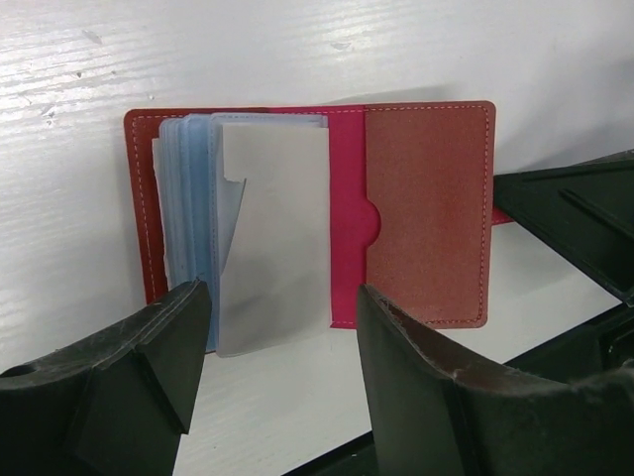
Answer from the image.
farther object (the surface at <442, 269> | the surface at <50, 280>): The surface at <442, 269>.
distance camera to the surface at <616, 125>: 28cm.
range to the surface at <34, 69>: 14cm.
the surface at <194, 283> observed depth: 14cm.
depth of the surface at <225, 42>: 17cm.
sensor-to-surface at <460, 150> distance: 19cm.
